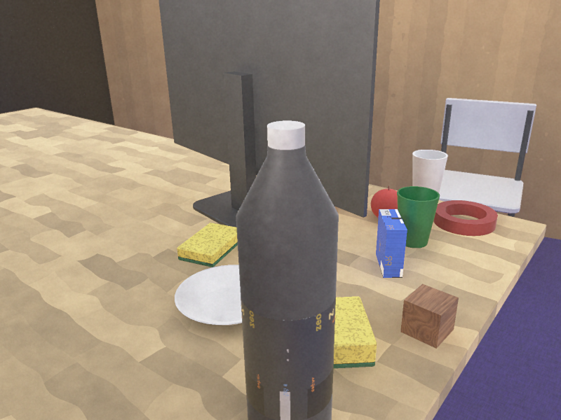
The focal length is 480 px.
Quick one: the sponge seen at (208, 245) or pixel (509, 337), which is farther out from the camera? Pixel (509, 337).
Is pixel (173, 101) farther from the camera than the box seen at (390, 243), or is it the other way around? Pixel (173, 101).
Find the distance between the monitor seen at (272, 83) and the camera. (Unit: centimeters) 83.1 centimeters.
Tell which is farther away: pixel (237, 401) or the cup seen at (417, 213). The cup seen at (417, 213).
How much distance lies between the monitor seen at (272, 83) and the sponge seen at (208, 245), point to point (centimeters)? 29.8 centimeters.
